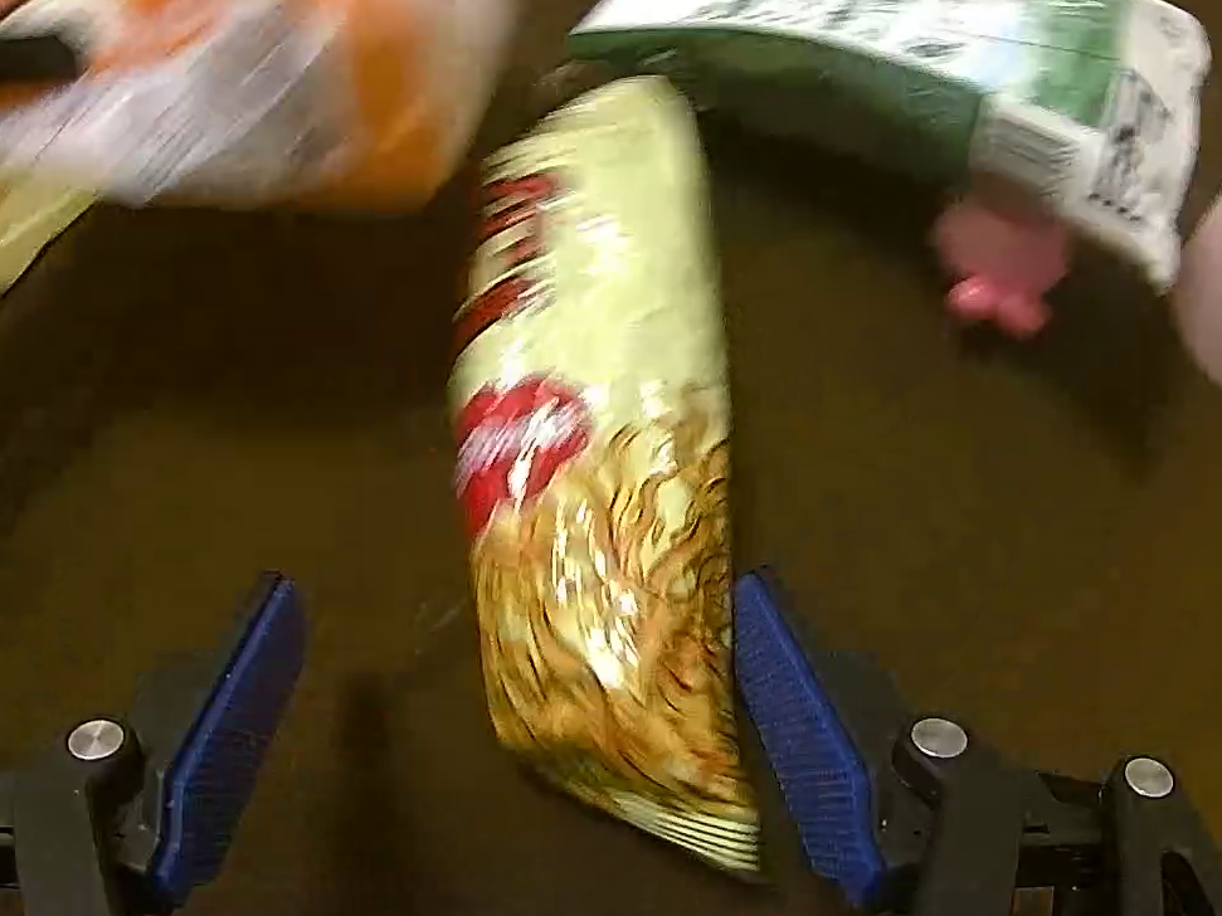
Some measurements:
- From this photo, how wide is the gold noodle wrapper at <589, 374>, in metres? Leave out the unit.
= 0.043
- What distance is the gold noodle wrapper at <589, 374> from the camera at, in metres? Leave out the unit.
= 0.124
